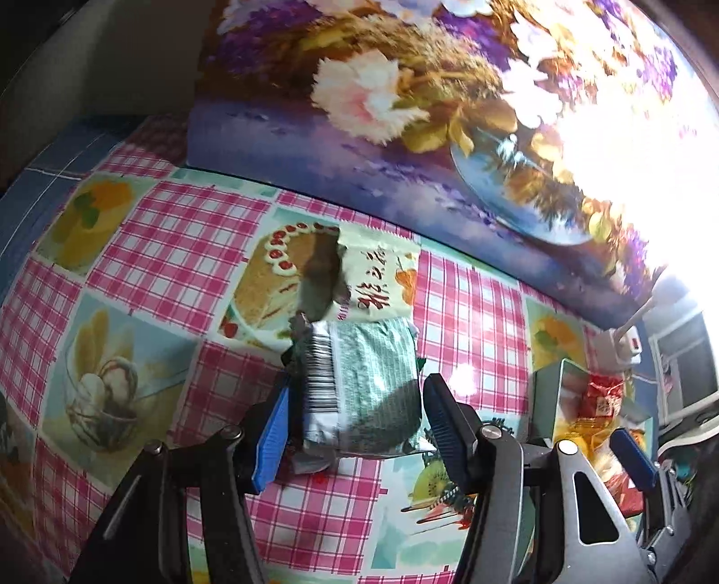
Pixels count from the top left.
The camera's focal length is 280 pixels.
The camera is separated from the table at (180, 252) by 17.1 cm.
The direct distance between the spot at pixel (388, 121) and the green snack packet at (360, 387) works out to 18.3 cm.
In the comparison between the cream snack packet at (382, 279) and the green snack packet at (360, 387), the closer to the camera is the green snack packet.
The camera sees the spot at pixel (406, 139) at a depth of 18.0 cm.
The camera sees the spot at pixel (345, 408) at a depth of 10.6 cm.
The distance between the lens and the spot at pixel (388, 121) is 17.1 cm.
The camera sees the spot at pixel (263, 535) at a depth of 10.9 cm.
